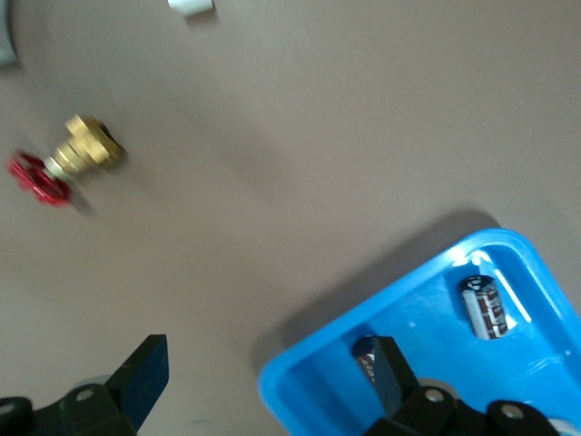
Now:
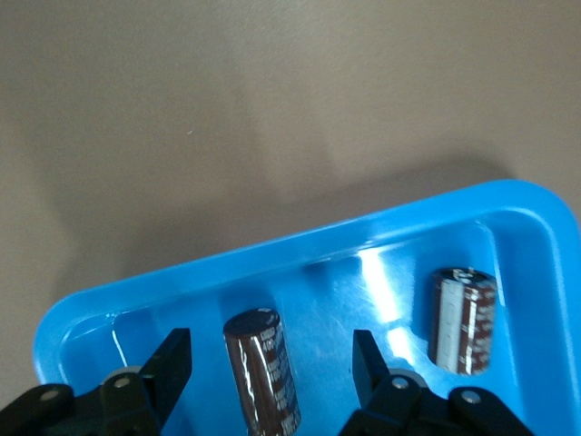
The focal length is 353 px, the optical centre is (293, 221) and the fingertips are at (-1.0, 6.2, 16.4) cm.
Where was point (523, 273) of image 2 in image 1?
[511, 270]
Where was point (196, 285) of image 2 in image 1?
[331, 337]
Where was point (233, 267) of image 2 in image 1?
[348, 324]
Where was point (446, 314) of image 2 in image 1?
[471, 310]
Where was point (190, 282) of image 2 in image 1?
[328, 336]
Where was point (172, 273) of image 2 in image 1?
[317, 334]
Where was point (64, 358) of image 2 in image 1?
[276, 394]
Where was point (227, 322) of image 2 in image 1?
[350, 349]
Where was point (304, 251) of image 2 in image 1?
[383, 300]
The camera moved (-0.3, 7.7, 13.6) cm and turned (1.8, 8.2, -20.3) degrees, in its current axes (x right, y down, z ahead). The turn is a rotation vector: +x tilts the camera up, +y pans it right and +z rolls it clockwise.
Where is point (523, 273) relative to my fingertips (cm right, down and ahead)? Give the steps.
Same point in image 1: (511, 270)
Lens distortion: small
Corrected for the turn = (511, 270) rotated by (-1.8, -8.2, 20.3) degrees = (419, 337)
Parallax in x = 419 - 523 = -104 px
Pixels from centre = 419 - 293 = 126 px
Depth = (focal length * move right - pixels from centre * move ahead) / parallax = (353 * (-0.3) - 126 * 13.6) / (-104) = (-105.9 - 1713.6) / (-104) = -1819.5 / (-104) = 17.5 cm
Right of the camera = (x - centre x) * depth / focal length = (523 - 293) * 17.5 / 353 = 11.4 cm
Down from the camera = (y - centre y) * depth / focal length = (273 - 221) * 17.5 / 353 = 2.6 cm
Offset = (right, down, depth) - fingertips = (11.4, 2.6, 17.5) - (-1.0, 6.2, 16.4) = (12.4, -3.6, 1.1) cm
Between the fingers? no
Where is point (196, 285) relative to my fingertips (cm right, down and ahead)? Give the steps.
Same point in image 1: (331, 337)
Lens distortion: small
Corrected for the turn = (331, 337) rotated by (-1.8, -8.2, 20.3) degrees = (236, 347)
Parallax in y = 347 - 285 = 62 px
Pixels from centre = 347 - 221 = 126 px
Depth = (focal length * move down - pixels from centre * move ahead) / parallax = (353 * 7.7 - 126 * 13.6) / 62 = (2718.1 - 1713.6) / 62 = 1004.5 / 62 = 16.2 cm
Right of the camera = (x - centre x) * depth / focal length = (196 - 293) * 16.2 / 353 = -4.5 cm
Down from the camera = (y - centre y) * depth / focal length = (285 - 221) * 16.2 / 353 = 2.9 cm
Offset = (right, down, depth) - fingertips = (-4.5, 2.9, 16.2) - (-1.0, 6.2, 16.4) = (-3.5, -3.3, -0.2) cm
Between the fingers? no
